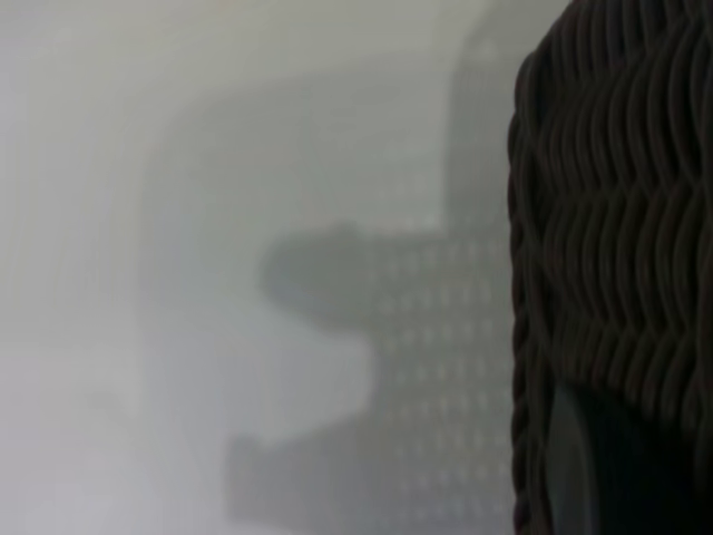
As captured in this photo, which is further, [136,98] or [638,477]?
[136,98]

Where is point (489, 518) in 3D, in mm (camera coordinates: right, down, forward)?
(42, 82, 232)

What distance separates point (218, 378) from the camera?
0.792ft

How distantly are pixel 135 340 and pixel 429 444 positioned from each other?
0.361ft

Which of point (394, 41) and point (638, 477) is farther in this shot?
point (394, 41)

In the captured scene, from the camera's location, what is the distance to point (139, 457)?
9.47 inches

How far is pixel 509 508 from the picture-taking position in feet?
0.760

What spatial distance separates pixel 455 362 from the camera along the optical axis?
23.8cm

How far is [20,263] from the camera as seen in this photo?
0.249 metres

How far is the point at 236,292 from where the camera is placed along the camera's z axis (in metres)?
0.244

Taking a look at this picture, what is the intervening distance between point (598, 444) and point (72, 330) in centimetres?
19.9

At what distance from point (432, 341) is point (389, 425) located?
0.107 ft

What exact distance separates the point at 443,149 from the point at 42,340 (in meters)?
0.159

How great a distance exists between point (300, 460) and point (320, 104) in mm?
127

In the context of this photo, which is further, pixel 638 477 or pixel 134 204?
pixel 134 204

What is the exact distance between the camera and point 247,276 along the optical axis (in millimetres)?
244

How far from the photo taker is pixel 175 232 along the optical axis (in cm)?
24.7

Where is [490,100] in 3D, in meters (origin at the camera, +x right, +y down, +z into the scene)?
(0.045, -0.063, 0.245)

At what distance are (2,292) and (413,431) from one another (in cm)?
15.5

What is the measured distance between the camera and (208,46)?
0.253 m

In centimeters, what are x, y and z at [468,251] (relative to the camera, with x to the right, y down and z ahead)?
(3.7, -0.9, 24.1)
